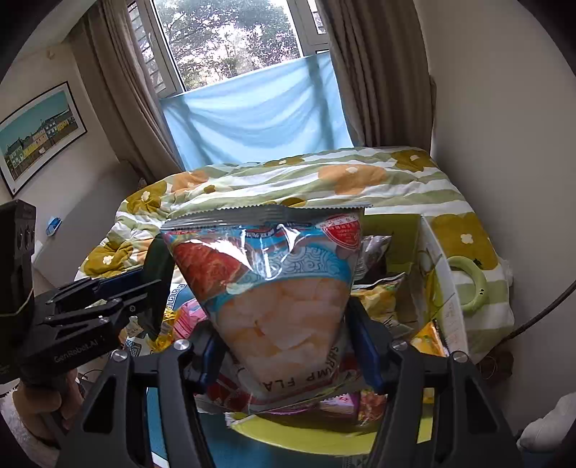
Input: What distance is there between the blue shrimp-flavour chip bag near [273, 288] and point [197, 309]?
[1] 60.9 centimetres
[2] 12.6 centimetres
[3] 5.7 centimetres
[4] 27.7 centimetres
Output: 4
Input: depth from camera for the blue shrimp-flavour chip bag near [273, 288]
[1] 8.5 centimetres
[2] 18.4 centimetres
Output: 1
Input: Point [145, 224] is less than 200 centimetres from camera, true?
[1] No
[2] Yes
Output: 2
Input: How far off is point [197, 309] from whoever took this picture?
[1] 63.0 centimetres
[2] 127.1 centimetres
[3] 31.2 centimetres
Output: 3
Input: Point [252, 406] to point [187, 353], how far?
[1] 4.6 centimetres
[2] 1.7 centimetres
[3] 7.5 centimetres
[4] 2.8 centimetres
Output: 1
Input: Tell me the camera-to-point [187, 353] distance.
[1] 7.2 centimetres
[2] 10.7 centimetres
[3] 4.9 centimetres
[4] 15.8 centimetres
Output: 1
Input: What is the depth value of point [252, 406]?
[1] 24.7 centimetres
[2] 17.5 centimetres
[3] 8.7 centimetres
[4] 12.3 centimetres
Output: 3
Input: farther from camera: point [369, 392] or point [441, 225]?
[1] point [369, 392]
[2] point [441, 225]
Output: 2
